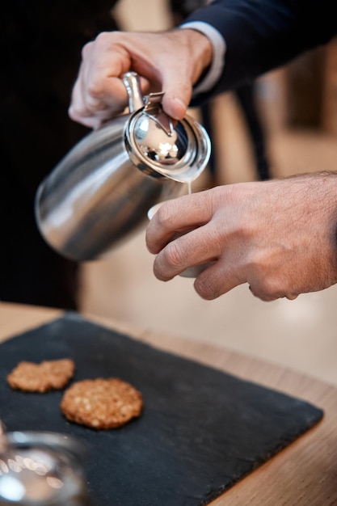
Is the small cookie seen at (102, 402) more distant from the camera than 1000 mm? Answer: no
The white shirt cuff nearer to the lens than point (162, 186)? Answer: no
Of the teapot lid and point (10, 49), which has the smaller depth? Answer: the teapot lid
Estimate, in the real 3D scene, the distance from the white shirt cuff seen at (216, 54) to the teapot lid seen at (166, 142). Answer: approximately 161 mm
